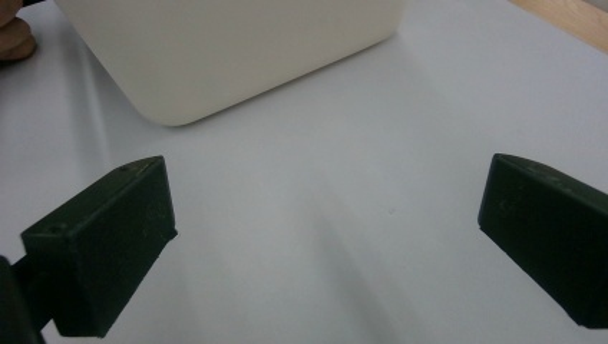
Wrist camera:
**Is the surface at (574, 33) in excess of 5.3 inches from the lens?**
Yes.

**Is the surface at (492, 49) in excess of 5.8 inches from the lens?**
Yes.

**Is the surface at (340, 189) in excess of 19 inches from the lens?**
No.

**Is the surface at (549, 237) in excess of 1 inch from the lens?**
Yes.

**Is the surface at (518, 161) in excess of 6.1 inches from the lens?**
No.

**Is the surface at (149, 248) in excess of 6 inches from the lens?**
No.

**What's the camera's distance to the surface at (478, 75) in inches?**
Approx. 10.3 inches.

